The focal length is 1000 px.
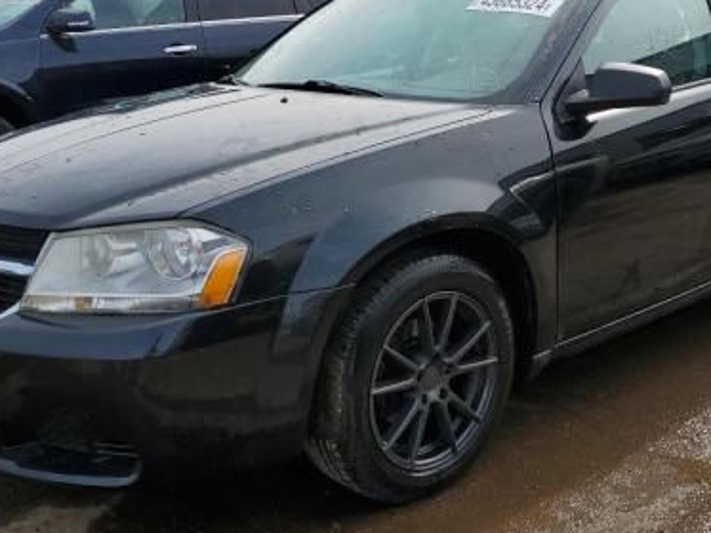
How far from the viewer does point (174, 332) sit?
2.31m

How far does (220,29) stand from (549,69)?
13.1 feet

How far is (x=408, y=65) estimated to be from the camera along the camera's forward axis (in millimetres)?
3392

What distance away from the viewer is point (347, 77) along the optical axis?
3.47 m

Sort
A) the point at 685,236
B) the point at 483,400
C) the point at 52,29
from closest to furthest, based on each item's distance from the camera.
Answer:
the point at 483,400 < the point at 685,236 < the point at 52,29

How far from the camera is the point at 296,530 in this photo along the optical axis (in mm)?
2758

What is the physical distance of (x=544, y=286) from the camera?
9.92ft

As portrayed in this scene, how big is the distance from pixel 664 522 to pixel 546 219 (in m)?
0.92

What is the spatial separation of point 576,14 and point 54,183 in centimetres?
174

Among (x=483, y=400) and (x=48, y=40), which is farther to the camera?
(x=48, y=40)

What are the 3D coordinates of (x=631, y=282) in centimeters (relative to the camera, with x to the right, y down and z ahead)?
(93, 5, 335)

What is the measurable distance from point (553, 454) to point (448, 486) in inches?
16.9

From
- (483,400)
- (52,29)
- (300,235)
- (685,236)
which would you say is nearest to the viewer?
(300,235)

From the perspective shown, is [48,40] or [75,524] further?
[48,40]

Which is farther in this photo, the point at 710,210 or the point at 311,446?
the point at 710,210

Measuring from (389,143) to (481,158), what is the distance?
0.29 meters

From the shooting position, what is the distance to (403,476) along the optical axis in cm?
277

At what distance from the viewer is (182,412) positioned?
2.35 metres

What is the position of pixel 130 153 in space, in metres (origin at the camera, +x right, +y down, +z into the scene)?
(-0.63, -0.32, 2.79)

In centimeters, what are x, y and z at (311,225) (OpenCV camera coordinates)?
(-11, -10, 248)

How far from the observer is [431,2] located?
11.9 ft

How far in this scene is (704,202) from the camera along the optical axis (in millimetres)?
3558

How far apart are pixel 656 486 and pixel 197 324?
1498mm
